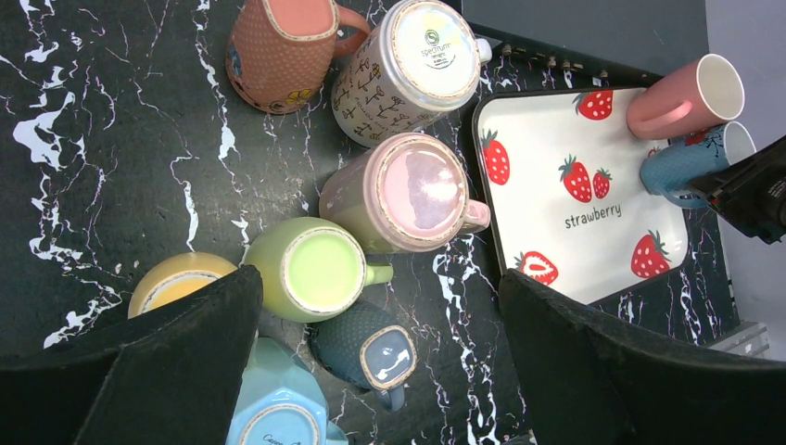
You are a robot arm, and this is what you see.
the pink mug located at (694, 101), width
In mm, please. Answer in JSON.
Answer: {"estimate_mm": 78}
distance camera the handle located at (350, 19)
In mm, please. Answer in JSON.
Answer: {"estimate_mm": 298}
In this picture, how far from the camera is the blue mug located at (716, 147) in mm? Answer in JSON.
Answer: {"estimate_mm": 461}
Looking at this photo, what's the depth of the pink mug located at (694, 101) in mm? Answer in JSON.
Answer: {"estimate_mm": 459}
